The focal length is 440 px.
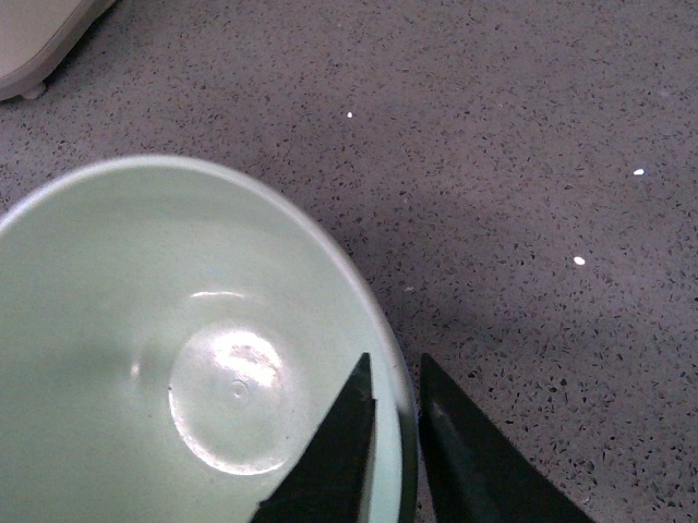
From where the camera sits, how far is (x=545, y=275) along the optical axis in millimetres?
183

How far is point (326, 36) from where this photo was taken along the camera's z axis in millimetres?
242

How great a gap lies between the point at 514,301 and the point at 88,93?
9.68 inches

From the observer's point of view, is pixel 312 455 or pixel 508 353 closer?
pixel 312 455

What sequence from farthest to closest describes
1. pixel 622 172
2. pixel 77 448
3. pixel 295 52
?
pixel 295 52 > pixel 622 172 > pixel 77 448

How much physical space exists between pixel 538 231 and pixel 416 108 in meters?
0.086

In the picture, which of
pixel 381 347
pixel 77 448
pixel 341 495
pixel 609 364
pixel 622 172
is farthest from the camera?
pixel 622 172

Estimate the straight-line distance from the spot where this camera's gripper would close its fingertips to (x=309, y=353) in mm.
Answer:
52

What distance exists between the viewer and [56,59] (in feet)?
0.756

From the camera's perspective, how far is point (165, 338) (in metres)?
0.154

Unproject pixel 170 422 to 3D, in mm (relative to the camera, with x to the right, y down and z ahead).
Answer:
(-63, 55, 153)

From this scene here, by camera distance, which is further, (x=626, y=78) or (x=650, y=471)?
(x=626, y=78)

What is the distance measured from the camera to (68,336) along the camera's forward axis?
0.137 m

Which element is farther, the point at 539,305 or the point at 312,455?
the point at 539,305

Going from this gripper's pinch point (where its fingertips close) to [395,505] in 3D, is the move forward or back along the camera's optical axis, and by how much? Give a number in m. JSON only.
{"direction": "back", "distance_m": 0.017}

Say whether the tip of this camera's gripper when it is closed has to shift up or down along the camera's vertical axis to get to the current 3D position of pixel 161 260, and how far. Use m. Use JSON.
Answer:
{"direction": "up", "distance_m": 0.024}

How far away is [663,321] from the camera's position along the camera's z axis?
172mm

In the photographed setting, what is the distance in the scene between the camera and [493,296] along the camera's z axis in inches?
7.10

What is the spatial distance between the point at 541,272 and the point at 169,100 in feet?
0.676

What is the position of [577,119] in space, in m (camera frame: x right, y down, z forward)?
(0.111, -0.072, 0.210)

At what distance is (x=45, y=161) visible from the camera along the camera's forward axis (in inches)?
8.76

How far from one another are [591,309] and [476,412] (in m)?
0.125

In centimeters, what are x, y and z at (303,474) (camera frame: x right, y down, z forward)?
(-0.7, 3.0, 6.3)

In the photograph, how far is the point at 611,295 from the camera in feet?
0.582

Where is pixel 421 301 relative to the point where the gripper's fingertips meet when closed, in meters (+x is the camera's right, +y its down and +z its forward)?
(0.022, -0.008, 0.081)

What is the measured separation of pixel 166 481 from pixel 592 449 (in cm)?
15.2

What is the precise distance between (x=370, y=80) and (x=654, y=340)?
0.178 meters
